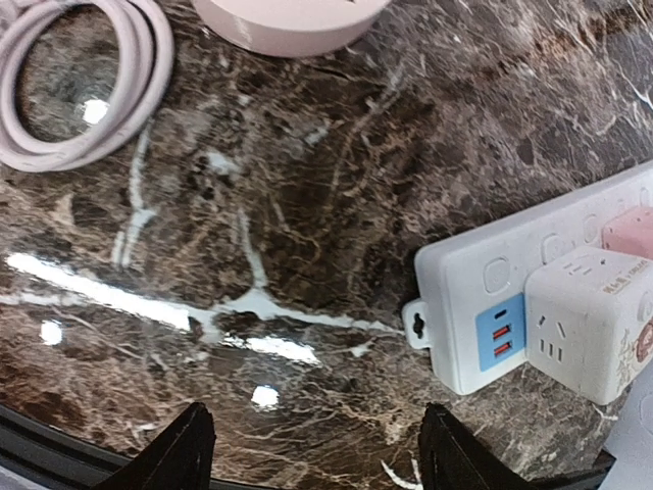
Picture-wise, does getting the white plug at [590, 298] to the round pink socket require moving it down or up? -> Up.
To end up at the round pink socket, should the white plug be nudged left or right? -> Left.
